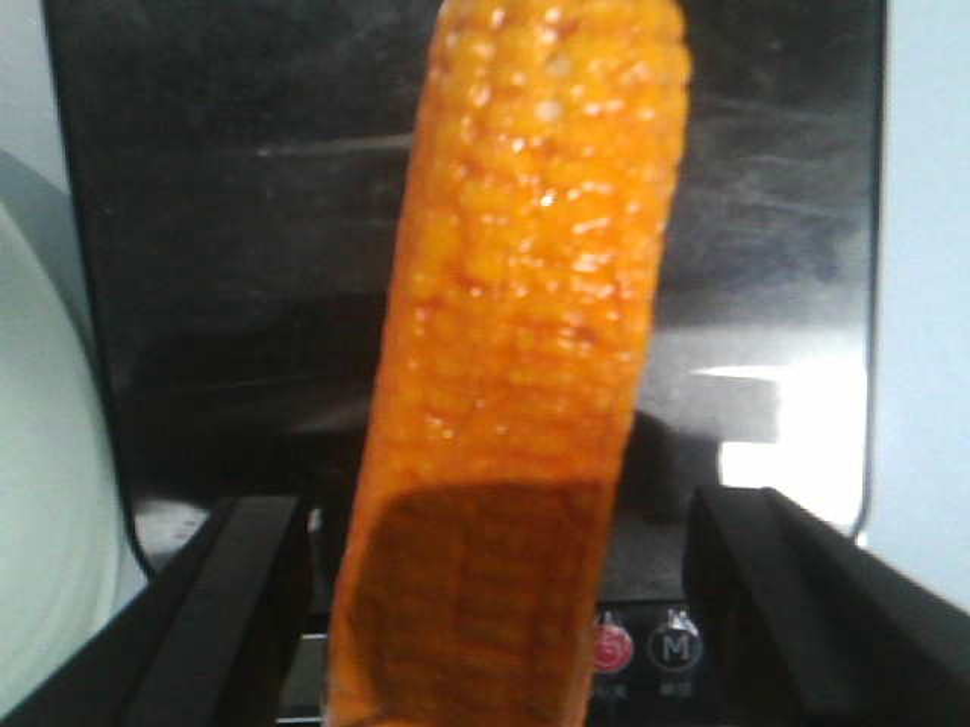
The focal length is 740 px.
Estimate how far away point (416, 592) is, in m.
0.101
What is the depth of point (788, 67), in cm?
12.3
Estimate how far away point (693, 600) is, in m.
0.116
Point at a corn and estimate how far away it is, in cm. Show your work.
Position in the image: (553, 109)
Endpoints: (383, 343), (636, 386)
Apparent span = sqrt((636 - 383)**2 + (386 - 343)**2) = 257 px
True span ~ 3.4 cm
Distance = focal length * true span / apparent span = 740 * 3.4 / 257 = 9.8 cm
